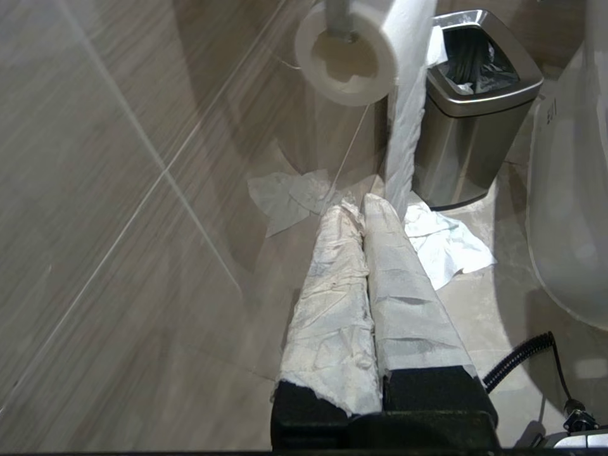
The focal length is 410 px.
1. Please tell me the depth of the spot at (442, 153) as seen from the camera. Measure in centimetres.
Looks like 74 centimetres.
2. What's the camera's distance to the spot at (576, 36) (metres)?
0.99 metres or so.
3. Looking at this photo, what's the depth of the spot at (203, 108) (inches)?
It's about 10 inches away.
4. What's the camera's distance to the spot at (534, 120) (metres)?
I'd estimate 1.00 metres.
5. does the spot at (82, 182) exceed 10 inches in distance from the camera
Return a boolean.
False
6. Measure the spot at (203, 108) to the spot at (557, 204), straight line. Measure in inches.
I get 28 inches.
